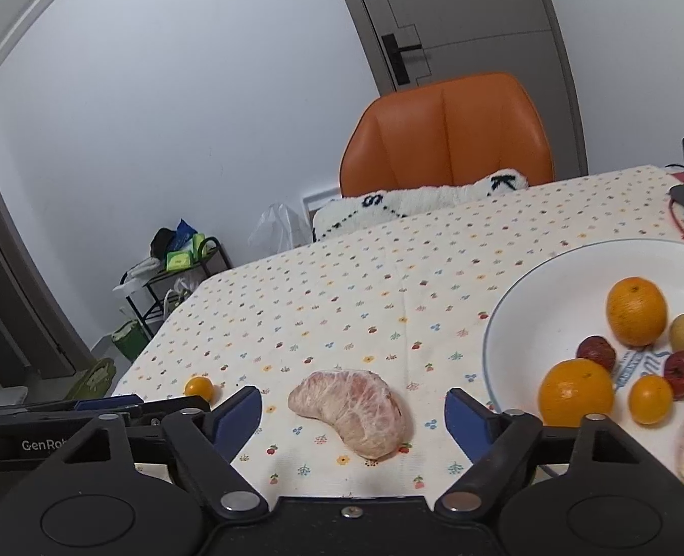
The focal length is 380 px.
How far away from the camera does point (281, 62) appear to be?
1492 millimetres

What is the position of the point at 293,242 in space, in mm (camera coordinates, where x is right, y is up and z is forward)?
(-212, 154, 1633)

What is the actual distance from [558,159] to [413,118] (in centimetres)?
115.2

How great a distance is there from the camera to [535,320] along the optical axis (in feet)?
0.695

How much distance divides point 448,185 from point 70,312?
2.686 metres

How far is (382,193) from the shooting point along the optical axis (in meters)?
0.791

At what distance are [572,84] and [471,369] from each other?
1732mm

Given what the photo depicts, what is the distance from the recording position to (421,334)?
277 mm

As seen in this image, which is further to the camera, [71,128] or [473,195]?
[71,128]

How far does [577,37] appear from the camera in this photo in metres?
1.099

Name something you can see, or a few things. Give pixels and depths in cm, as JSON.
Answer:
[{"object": "orange chair", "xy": [447, 130], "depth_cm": 75.7}, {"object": "peeled pomelo wedge", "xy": [354, 411], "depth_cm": 21.5}, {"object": "counter", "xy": [391, 291], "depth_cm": 34.8}, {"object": "white plate", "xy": [513, 323], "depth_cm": 20.6}]

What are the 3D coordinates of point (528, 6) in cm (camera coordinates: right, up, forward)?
(80.5, 122.2, 119.4)

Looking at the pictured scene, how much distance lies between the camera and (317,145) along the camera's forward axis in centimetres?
167.2

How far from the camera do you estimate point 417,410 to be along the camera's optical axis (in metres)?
0.217

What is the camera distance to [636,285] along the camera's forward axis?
6.80 inches

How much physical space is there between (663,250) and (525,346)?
0.134 meters

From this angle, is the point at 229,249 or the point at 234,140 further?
the point at 229,249

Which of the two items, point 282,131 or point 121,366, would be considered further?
point 121,366
